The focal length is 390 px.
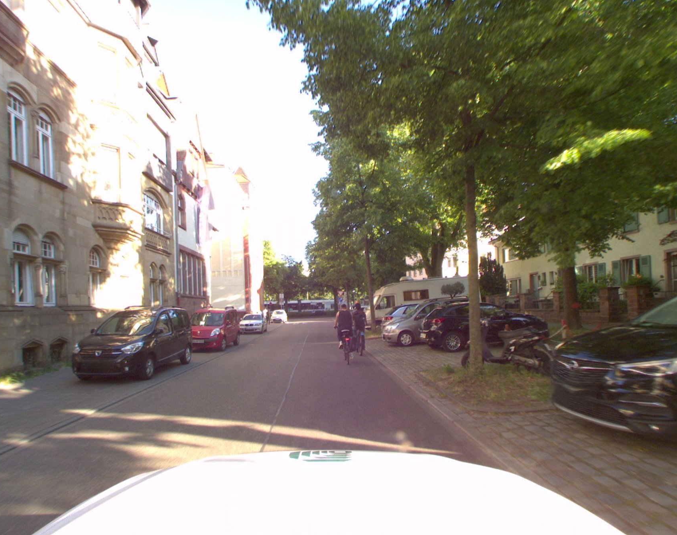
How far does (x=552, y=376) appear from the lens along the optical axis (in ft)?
15.1

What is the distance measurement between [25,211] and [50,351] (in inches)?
148

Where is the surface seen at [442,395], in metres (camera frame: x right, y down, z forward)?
(1.74, 2.14, 6.49)

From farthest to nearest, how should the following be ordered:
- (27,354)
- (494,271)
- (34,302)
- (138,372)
(494,271) → (34,302) → (27,354) → (138,372)

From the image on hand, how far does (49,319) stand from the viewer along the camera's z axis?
33.0ft

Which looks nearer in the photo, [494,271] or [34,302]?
[34,302]

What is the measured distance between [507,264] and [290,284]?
126 ft

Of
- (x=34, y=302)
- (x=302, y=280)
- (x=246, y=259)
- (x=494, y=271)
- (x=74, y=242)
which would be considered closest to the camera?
(x=34, y=302)

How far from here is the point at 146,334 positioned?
9204mm

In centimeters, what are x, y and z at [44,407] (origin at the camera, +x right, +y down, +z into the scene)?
(-516, 242, 628)

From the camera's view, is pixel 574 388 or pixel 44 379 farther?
pixel 44 379

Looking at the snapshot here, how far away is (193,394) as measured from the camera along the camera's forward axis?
7.15 metres

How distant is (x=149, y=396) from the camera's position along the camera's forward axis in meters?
7.10

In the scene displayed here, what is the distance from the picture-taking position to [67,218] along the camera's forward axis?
11.5m

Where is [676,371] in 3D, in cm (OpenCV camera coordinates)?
(297, 92, 355)

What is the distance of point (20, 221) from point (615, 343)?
40.7 ft

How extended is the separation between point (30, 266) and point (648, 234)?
84.2ft

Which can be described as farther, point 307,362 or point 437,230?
point 437,230

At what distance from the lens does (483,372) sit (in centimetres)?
701

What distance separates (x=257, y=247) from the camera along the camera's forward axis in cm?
4931

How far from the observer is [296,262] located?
68894 millimetres

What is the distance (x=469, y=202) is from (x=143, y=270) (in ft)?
47.6

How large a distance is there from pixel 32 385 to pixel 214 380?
13.5ft
